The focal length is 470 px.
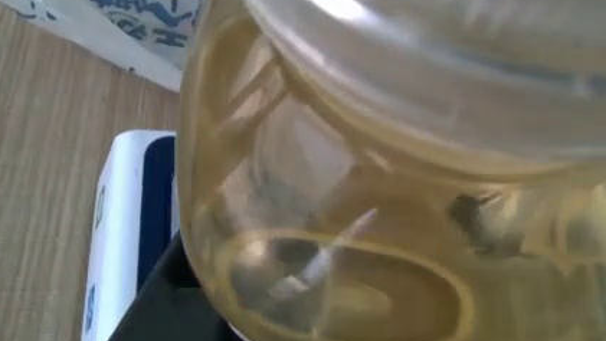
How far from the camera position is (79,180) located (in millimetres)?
244

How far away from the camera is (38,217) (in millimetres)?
228

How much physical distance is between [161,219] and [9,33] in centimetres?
16.1

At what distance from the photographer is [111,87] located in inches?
10.87

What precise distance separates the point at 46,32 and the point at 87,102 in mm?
51

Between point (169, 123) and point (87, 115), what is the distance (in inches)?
1.66

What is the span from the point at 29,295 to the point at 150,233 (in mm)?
71

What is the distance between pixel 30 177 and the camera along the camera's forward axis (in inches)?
9.30

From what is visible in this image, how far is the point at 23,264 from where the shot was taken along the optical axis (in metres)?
0.217

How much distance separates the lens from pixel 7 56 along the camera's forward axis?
262mm

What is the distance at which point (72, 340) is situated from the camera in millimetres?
208

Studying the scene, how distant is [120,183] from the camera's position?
196 millimetres

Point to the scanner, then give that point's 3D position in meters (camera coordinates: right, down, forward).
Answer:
(127,255), at (-0.064, 0.031, 0.179)

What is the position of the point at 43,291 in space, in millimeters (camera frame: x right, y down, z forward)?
(-112, 53, 214)

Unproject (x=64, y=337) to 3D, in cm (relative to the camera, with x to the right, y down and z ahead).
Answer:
(-10.1, 7.1, 20.8)
